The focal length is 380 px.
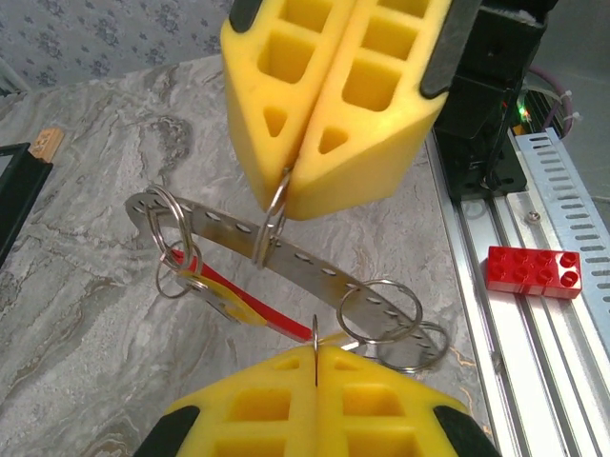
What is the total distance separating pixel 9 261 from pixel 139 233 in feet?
0.548

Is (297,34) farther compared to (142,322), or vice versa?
(142,322)

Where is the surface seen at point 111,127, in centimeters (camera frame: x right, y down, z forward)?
(-29.0, -14.9, 54.2)

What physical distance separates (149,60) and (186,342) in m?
0.578

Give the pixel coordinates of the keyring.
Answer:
[315, 333]

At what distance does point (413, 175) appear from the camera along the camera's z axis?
15.24 inches

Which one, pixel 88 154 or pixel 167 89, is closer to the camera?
pixel 88 154

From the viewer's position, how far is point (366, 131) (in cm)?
7.6

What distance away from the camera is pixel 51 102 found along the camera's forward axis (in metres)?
0.614

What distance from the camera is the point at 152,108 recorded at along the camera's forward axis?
21.54 inches

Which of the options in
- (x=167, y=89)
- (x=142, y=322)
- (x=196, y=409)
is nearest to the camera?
(x=196, y=409)

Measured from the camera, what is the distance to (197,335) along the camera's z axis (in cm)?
33.7

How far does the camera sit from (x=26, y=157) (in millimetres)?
483

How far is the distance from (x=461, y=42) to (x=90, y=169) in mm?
531

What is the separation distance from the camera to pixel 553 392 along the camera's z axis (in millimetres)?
261

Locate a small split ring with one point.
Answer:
(272,229)

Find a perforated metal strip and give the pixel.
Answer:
[315,269]

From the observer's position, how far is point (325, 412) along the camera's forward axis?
0.203 feet

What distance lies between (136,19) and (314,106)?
2.317 feet

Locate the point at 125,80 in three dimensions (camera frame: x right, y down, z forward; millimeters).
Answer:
(-301, -243, 605)
